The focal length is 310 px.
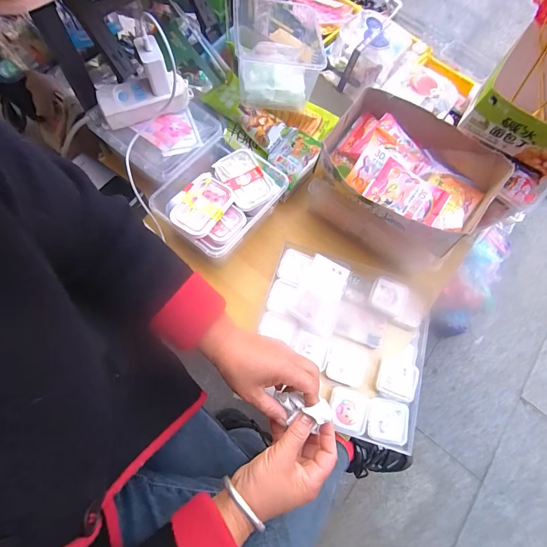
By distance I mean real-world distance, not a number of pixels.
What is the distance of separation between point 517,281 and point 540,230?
0.251 metres

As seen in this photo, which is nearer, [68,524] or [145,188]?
[68,524]

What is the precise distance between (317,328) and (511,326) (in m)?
0.990

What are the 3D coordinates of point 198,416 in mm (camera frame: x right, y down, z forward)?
(-109, 207, 450)

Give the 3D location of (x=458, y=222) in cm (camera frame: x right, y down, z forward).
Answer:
(25.6, -7.0, 43.0)

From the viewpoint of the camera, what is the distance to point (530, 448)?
0.944 m

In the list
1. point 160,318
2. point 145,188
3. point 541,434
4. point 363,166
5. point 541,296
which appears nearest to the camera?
point 160,318

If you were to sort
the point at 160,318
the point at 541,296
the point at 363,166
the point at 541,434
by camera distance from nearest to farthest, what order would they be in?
the point at 160,318
the point at 363,166
the point at 541,434
the point at 541,296

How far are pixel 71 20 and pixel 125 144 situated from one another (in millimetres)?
174

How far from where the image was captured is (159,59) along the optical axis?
40.7 centimetres

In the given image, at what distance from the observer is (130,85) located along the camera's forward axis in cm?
45.7

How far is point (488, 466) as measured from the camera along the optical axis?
2.980 feet

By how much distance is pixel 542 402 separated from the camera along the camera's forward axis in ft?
3.241

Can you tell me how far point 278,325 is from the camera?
466 mm

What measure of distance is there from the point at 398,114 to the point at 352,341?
0.338 m

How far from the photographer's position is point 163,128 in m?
0.470

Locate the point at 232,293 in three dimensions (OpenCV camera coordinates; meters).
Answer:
(-0.064, 0.031, 0.490)

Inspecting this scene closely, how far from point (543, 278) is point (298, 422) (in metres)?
1.256

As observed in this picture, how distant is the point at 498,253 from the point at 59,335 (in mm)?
1164

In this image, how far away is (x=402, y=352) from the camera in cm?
47.1

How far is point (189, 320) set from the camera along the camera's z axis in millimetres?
329

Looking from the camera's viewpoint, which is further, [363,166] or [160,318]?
[363,166]

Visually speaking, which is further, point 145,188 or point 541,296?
point 541,296
